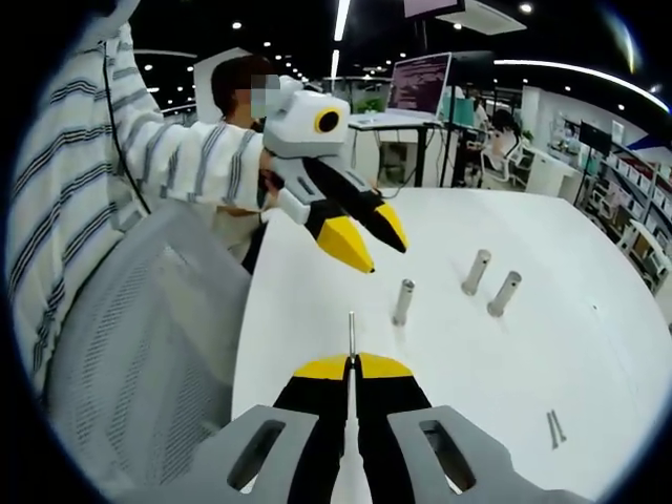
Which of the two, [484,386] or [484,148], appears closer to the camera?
[484,386]

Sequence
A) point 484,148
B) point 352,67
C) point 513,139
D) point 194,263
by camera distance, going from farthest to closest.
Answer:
point 352,67, point 484,148, point 513,139, point 194,263

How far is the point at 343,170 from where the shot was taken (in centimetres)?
21.6

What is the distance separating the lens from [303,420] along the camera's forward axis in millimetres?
52

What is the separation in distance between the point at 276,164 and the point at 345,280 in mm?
178

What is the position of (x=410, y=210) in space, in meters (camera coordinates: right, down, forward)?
(0.135, -0.100, 0.459)

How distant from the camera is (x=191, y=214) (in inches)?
9.23

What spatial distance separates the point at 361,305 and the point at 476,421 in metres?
0.192

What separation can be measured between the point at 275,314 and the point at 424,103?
697mm

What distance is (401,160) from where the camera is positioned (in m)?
2.348

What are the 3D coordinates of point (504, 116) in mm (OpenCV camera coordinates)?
(1511, -1354, 1411)

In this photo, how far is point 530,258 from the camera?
1.065ft

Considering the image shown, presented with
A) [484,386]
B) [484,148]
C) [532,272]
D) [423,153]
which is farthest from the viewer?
[484,148]

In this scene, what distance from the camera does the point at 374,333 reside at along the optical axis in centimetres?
23.6

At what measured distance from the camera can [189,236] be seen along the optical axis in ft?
0.742

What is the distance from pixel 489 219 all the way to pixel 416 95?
0.482m

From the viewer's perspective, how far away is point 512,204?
512 millimetres

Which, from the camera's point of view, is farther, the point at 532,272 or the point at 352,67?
the point at 352,67

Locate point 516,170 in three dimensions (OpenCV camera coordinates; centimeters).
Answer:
(272.2, -139.1, 262.9)

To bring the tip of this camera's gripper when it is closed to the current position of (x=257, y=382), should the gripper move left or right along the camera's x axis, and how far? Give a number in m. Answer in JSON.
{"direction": "left", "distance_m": 0.095}

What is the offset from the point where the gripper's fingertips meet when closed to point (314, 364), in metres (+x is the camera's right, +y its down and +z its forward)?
(-0.019, -0.012, -0.032)

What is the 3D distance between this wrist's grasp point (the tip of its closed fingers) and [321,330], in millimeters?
122

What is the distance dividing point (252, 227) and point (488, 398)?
807 millimetres

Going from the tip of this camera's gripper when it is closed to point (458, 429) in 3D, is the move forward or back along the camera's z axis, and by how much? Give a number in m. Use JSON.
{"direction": "back", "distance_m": 0.083}

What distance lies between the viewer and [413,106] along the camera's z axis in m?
0.598

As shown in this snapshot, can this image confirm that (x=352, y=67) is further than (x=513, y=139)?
Yes
